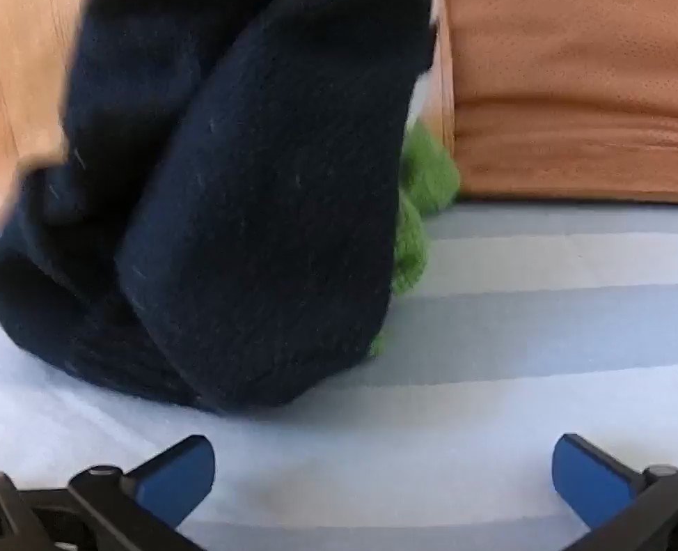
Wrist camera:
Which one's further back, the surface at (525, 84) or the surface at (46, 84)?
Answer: The surface at (46, 84)
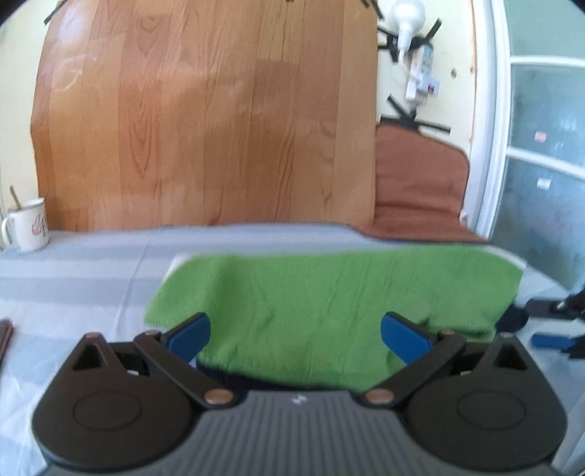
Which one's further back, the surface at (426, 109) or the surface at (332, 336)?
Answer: The surface at (426, 109)
